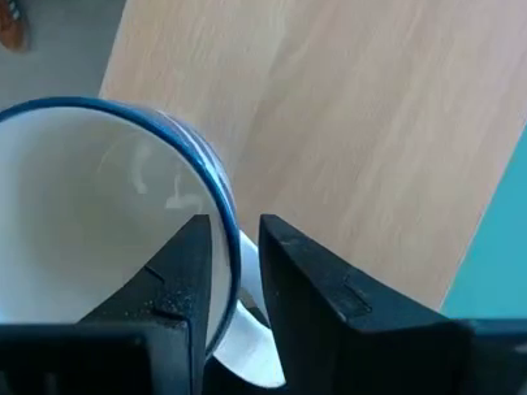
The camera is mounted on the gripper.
In the image, to move the blue-rimmed mug at 70,226 to the wooden board at 336,103, is the direction down or up?
up
Going by the photo, to move the wooden board at 336,103 to where the blue-rimmed mug at 70,226 is, would you go right or left?
left
